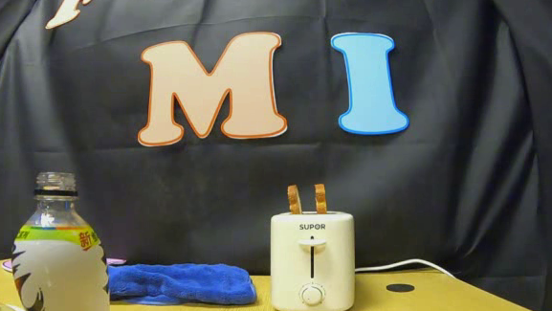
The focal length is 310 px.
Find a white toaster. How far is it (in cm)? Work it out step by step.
Location: (311, 235)
Opposite edges: (271, 262), (354, 262)
Size in pixels = 354 - 271 = 83 px
True size ≈ 13.3 cm
Depth = focal length * true size / size in pixels = 310 * 13.3 / 83 = 49.7 cm
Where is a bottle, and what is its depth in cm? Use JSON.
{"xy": [60, 271], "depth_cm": 14.2}
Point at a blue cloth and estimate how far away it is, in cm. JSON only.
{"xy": [179, 283], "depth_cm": 52.9}
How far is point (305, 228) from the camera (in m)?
0.460
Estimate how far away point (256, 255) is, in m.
0.832
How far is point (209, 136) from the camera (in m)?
0.800
